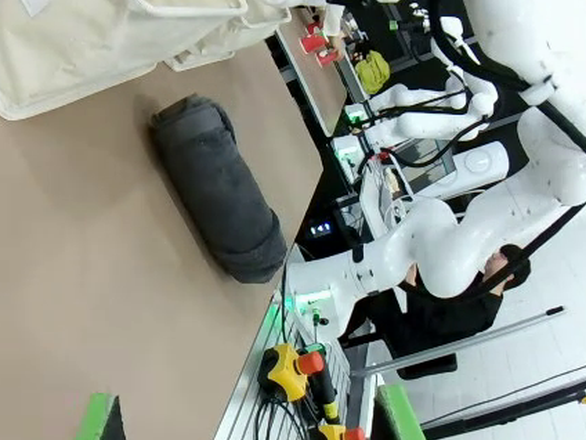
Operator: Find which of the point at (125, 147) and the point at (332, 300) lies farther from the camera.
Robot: point at (332, 300)
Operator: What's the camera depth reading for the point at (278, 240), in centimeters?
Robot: 53.1
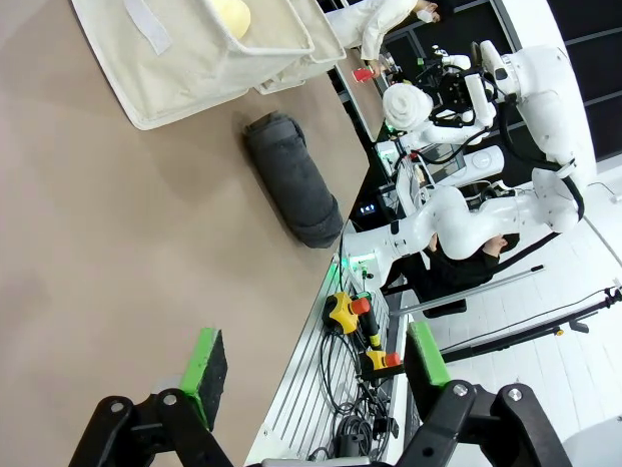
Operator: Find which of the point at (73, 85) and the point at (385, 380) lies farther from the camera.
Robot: point at (385, 380)
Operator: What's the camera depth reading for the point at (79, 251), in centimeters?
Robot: 23.8
